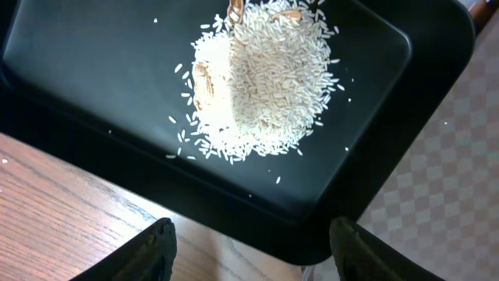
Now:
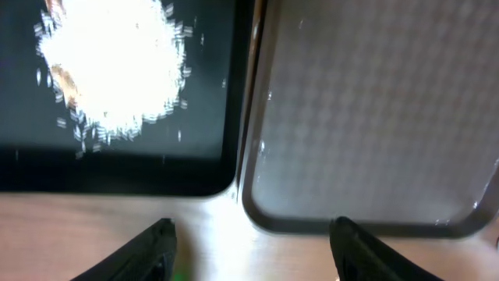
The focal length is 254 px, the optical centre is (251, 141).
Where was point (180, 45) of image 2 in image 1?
[326, 97]
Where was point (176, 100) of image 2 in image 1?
[294, 146]
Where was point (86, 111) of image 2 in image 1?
[203, 119]
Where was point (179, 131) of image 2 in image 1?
[279, 176]
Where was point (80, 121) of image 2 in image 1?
[190, 126]
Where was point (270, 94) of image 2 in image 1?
hidden
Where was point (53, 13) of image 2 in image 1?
[228, 18]
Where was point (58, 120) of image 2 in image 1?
[170, 116]
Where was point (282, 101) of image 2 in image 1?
[390, 189]
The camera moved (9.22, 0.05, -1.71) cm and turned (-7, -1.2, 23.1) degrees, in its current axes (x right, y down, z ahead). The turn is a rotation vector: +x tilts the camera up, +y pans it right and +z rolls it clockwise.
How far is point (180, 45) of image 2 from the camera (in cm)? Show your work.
Match in image 1: (326, 97)
Lens distortion: small
Without the rotation = (326, 97) rotated by (7, 1.2, -23.1) degrees = (304, 36)
Parallax in x = 304 - 180 = 124 px
Pixels from centre = 304 - 251 = 53 px
Depth = (focal length × move right - pixels from centre × move ahead) / parallax = (254 × 9.22 - 53 × (-1.71)) / 124 = (2341.88 - (-90.63)) / 124 = 2432.51 / 124 = 19.6 cm
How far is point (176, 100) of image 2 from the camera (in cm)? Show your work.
Match in image 1: (294, 146)
Lens distortion: small
Without the rotation = (294, 146) rotated by (7, 1.2, -23.1) degrees = (292, 97)
Parallax in x = 292 - 176 = 116 px
Pixels from centre = 292 - 251 = 41 px
Depth = (focal length × move right - pixels from centre × move ahead) / parallax = (254 × 9.22 - 41 × (-1.71)) / 116 = (2341.88 - (-70.11)) / 116 = 2411.99 / 116 = 20.8 cm
